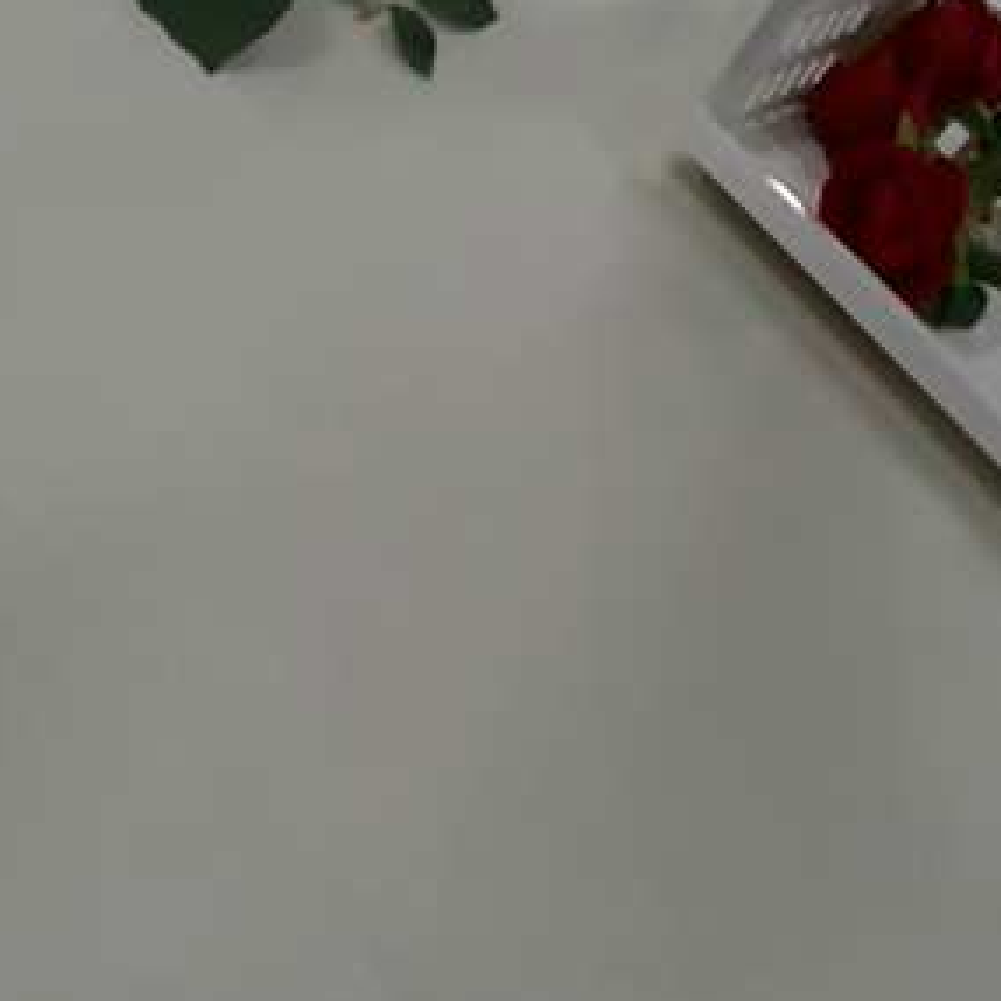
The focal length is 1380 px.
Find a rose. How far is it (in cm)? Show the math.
Location: (904, 215)
Opposite edges: (825, 198), (958, 242)
Size in pixels = √((958 − 825)² + (242 − 198)²) = 140 px
Actual size ≈ 7.6 cm
Depth = focal length × actual size ÷ size in pixels = 1380 × 7.6 ÷ 140 = 74.9 cm
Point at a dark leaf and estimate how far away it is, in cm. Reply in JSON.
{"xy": [215, 5], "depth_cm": 62.9}
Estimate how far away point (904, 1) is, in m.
0.880
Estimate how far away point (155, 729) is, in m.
0.408
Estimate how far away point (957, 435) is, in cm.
74.9
